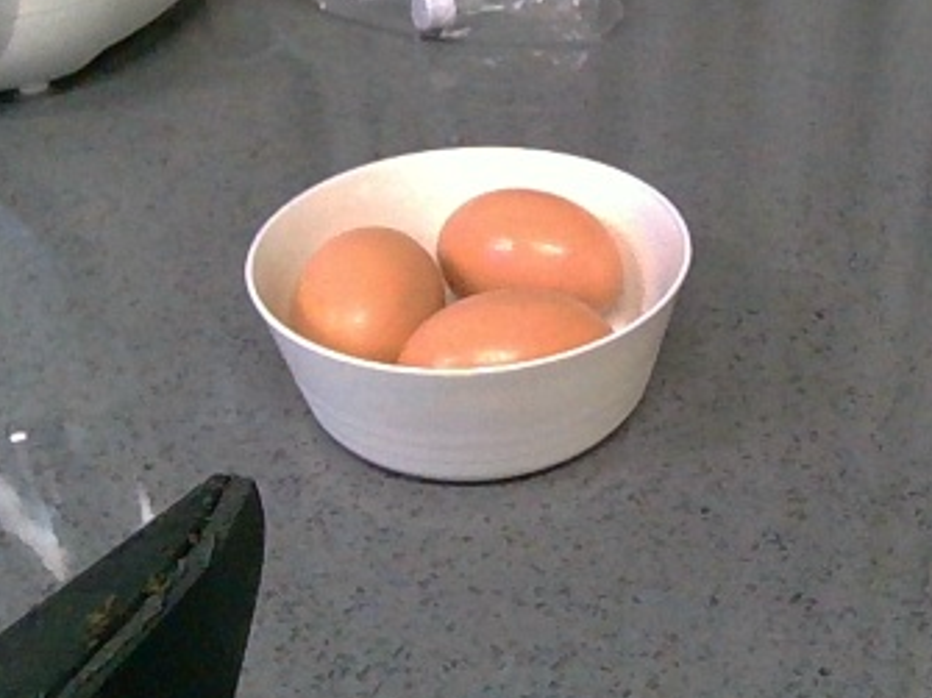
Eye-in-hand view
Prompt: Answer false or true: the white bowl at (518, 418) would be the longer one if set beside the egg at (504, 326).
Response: true

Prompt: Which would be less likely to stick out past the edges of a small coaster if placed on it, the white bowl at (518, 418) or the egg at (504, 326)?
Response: the egg

